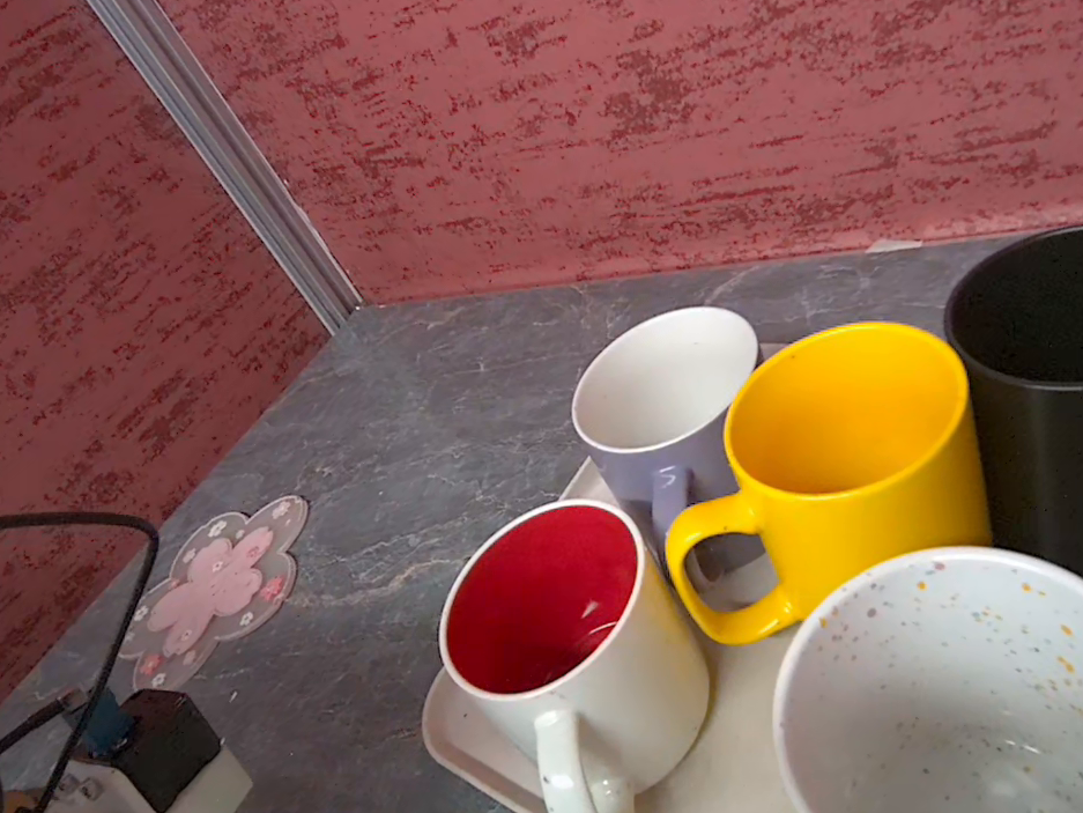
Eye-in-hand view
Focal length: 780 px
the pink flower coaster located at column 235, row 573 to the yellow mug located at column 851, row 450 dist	0.433 metres
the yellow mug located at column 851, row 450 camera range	0.313 metres
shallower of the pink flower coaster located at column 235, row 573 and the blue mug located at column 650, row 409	the blue mug
